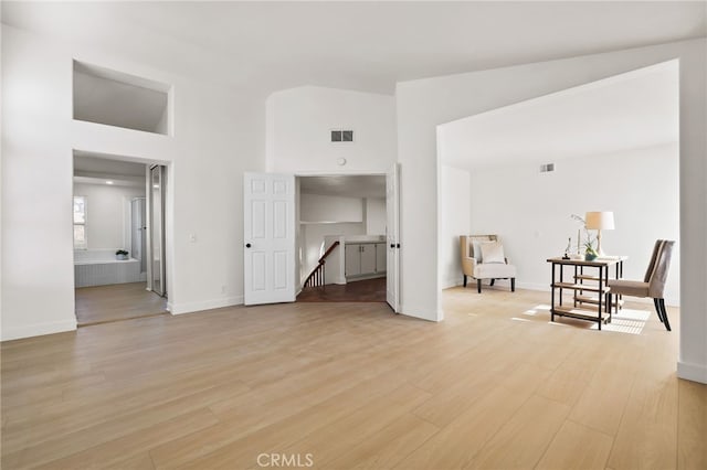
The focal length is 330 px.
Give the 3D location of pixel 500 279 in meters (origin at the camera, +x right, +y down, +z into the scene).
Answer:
(3.11, 0.94, 7.00)

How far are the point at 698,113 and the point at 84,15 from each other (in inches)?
213

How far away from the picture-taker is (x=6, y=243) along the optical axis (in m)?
3.42

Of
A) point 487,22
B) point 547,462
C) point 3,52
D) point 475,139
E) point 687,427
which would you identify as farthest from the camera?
point 475,139

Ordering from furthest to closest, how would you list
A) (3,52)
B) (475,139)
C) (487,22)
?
(475,139)
(3,52)
(487,22)

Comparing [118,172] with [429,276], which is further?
[118,172]

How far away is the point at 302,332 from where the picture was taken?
3.68 m

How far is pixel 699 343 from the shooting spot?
253cm

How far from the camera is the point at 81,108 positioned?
5.49m

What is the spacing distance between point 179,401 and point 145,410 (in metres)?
0.19

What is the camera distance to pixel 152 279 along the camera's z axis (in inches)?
252

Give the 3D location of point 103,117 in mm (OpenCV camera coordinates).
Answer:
(-4517, -2124, 5996)

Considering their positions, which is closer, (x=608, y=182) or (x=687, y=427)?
(x=687, y=427)

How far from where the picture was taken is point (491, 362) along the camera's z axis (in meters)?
2.86

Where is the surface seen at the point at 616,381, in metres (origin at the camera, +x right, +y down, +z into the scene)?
(1.98, 1.10, 2.50)

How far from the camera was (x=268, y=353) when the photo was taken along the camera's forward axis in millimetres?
3055

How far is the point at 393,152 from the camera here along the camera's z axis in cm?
509

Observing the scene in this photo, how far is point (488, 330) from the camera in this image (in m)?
3.80

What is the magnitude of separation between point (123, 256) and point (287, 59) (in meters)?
7.03

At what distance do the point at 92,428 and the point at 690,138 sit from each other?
179 inches

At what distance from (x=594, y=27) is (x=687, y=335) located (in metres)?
2.55

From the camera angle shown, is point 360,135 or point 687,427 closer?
point 687,427

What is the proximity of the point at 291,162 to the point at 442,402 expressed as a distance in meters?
4.15
